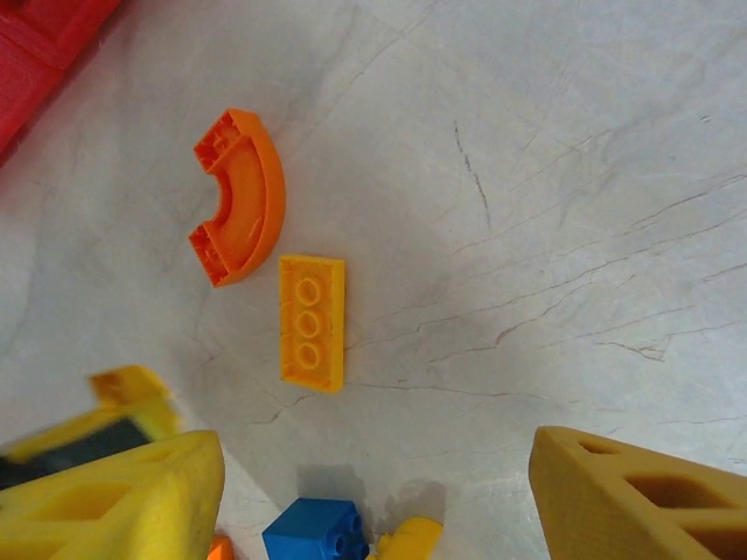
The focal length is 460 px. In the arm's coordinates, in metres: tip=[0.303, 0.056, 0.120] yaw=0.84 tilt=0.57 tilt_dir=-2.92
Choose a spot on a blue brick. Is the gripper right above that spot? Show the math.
Blue brick: at (313, 536)
Going straight down, the gripper lands at: (498, 332)
Error right in the image ≈ -0.079 m
Error up in the image ≈ -0.104 m
Image right, in the arm's axes = (cos(yaw), sin(yaw)) = (cos(0.84), sin(0.84)) = (0.667, 0.745)
Image up, in the arm's axes = (-sin(yaw), cos(yaw)) = (-0.745, 0.667)
Move = error right × image right + error up × image up = -0.079 × (0.667, 0.745) + (-0.104) × (-0.745, 0.667) = (0.025, -0.128) m
Goal = tip + move = (0.303, 0.056) + (0.025, -0.128) = (0.328, -0.072) m
Length of the move = √(0.025² + (-0.128)²) = 0.130 m
Lined up (within 0.02 m)? 0.130 ≥ 0.02, so no
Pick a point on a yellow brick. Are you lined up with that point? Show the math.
Yellow brick: at (404, 541)
Going straight down, the gripper lands at: (498, 332)
Error right in the image ≈ -0.036 m
Error up in the image ≈ -0.099 m
Image right, in the arm's axes = (cos(yaw), sin(yaw)) = (cos(0.84), sin(0.84)) = (0.667, 0.745)
Image up, in the arm's axes = (-sin(yaw), cos(yaw)) = (-0.745, 0.667)
Move = error right × image right + error up × image up = -0.036 × (0.667, 0.745) + (-0.099) × (-0.745, 0.667) = (0.050, -0.093) m
Goal = tip + move = (0.303, 0.056) + (0.050, -0.093) = (0.353, -0.037) m
Length of the move = √(0.050² + (-0.093)²) = 0.106 m
Lined up (within 0.02 m)? 0.106 ≥ 0.02, so no
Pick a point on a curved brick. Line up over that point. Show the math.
Curved brick: at (246, 194)
Going straight down, the gripper lands at: (498, 332)
Error right in the image ≈ -0.120 m
Error up in the image ≈ 0.059 m
Image right, in the arm's axes = (cos(yaw), sin(yaw)) = (cos(0.84), sin(0.84)) = (0.667, 0.745)
Image up, in the arm's axes = (-sin(yaw), cos(yaw)) = (-0.745, 0.667)
Move = error right × image right + error up × image up = -0.120 × (0.667, 0.745) + 0.059 × (-0.745, 0.667) = (-0.124, -0.050) m
Goal = tip + move = (0.303, 0.056) + (-0.124, -0.050) = (0.179, 0.006) m
Length of the move = √((-0.124)² + (-0.050)²) = 0.134 m
Lined up to begin with (within 0.02 m)? 0.134 ≥ 0.02, so no
